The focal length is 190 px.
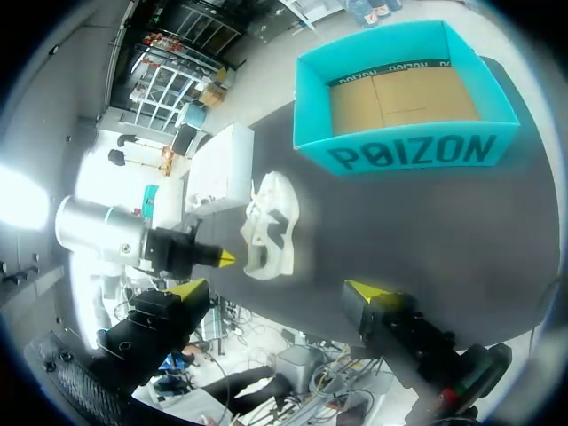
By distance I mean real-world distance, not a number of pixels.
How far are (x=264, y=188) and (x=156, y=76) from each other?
4.298 metres

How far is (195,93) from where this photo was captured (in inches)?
127.04

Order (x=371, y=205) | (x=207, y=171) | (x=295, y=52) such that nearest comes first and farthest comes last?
1. (x=371, y=205)
2. (x=207, y=171)
3. (x=295, y=52)

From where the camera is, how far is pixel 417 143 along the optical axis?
0.211m

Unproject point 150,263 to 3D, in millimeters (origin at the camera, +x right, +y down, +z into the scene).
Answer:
(-235, 91, 279)

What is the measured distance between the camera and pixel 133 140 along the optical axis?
3360 millimetres

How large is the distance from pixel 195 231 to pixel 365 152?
35.0 cm

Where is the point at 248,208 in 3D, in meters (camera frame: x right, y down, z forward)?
(-0.076, -0.015, 0.482)

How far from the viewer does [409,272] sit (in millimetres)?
285

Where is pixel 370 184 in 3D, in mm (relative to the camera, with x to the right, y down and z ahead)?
(198, -64, 366)

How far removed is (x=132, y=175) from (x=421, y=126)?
4970 mm

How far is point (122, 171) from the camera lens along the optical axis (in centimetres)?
321.7

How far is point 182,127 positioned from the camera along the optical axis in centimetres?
144.4

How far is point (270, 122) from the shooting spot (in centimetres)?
62.2

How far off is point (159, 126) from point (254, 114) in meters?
3.667

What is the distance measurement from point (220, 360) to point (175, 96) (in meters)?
5.140

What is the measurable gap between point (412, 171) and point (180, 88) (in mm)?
4560

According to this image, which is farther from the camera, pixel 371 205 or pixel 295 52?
pixel 295 52

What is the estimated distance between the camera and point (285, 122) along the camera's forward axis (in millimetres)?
568

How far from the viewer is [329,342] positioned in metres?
0.966

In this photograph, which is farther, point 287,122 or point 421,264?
point 287,122

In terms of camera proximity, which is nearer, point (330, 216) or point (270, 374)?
point (330, 216)

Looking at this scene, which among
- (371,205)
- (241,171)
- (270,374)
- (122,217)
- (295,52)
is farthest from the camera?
(295,52)
